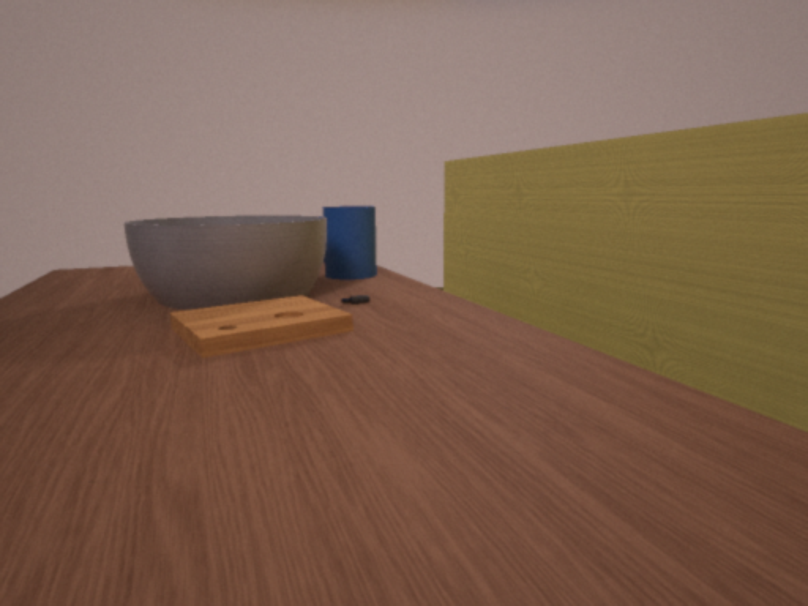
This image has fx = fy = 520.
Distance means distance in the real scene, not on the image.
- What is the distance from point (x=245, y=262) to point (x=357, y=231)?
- 260 mm
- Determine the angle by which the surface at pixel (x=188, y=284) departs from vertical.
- 21 deg
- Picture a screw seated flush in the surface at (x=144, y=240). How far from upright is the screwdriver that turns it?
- 87 deg
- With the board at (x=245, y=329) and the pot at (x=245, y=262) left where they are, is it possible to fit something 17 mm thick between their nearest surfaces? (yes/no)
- yes
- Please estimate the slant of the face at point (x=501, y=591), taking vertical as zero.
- 90 deg
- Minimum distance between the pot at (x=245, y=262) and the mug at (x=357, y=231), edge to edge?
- 45 mm
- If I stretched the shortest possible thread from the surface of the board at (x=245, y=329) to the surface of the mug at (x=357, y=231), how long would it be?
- 220 mm
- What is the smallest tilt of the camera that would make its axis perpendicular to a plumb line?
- 12 deg
